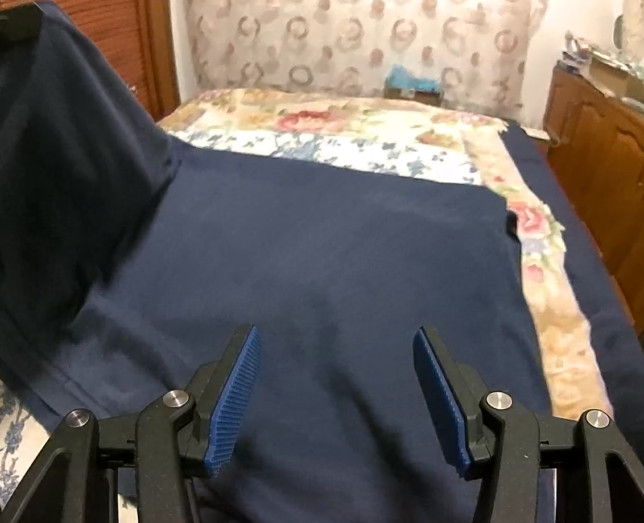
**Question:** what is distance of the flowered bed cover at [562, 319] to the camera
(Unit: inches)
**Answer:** The flowered bed cover at [562, 319] sits about 20.3 inches away.

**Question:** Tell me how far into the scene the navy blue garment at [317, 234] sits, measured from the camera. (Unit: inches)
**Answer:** It's roughly 10.4 inches from the lens.

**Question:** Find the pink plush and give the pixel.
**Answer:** This image doesn't seem to have a pink plush in it.

